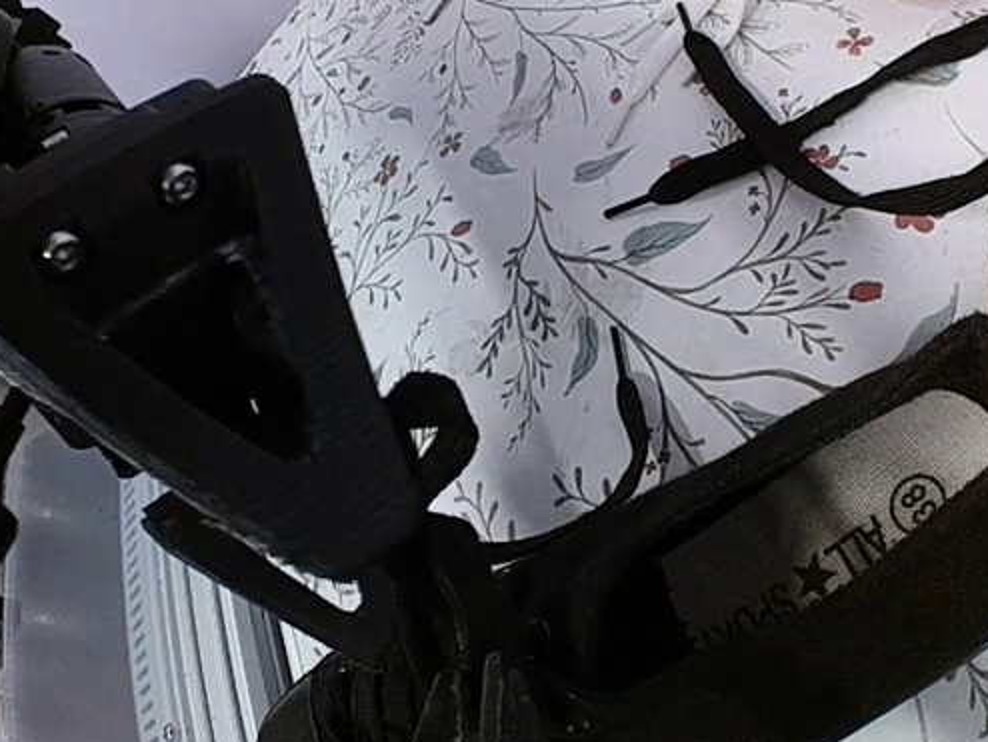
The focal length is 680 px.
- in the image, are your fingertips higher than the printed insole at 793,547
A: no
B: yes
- A
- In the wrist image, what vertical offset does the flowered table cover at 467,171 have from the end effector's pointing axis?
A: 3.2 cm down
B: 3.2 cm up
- B
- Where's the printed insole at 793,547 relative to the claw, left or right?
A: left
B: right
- B
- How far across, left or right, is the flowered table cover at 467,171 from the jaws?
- 0.3 cm left.
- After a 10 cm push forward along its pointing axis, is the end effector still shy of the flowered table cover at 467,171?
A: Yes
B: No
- A
